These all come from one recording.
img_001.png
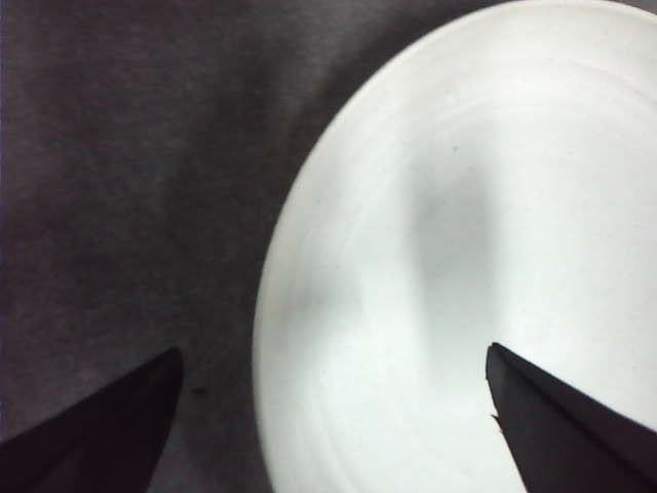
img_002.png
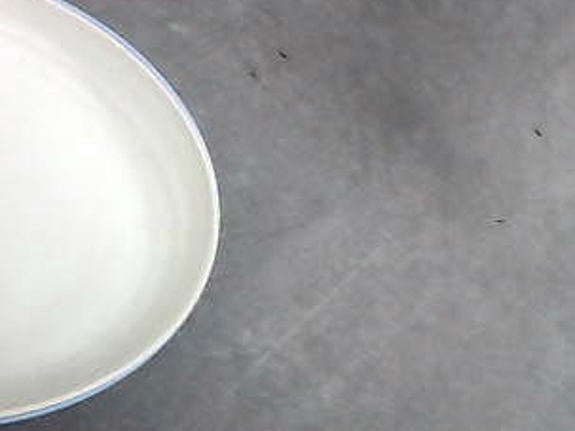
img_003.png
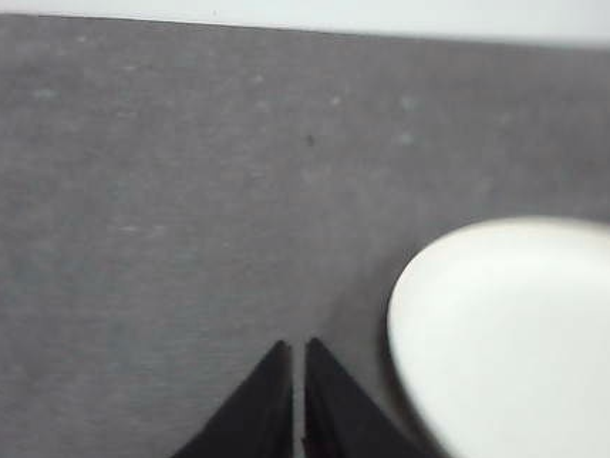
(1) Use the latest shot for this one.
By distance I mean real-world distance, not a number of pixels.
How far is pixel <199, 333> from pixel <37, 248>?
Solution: ~108 mm.
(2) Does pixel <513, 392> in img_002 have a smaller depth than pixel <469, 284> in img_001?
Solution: No.
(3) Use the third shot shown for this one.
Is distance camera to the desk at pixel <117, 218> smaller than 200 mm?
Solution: No.
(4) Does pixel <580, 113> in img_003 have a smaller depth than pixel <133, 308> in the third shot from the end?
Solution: No.
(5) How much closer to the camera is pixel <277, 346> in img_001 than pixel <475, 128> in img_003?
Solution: 405 mm.
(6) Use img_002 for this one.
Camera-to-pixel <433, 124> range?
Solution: ~495 mm.
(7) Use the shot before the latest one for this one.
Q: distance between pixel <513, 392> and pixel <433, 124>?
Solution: ~163 mm.
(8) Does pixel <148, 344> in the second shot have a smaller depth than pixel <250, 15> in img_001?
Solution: No.
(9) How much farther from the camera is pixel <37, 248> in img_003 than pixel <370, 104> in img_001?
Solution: 214 mm.
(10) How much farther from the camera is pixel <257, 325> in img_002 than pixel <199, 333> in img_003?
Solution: 92 mm.
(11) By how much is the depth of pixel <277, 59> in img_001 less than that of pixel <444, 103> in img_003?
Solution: 425 mm.
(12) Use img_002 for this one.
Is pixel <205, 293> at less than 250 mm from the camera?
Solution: No.
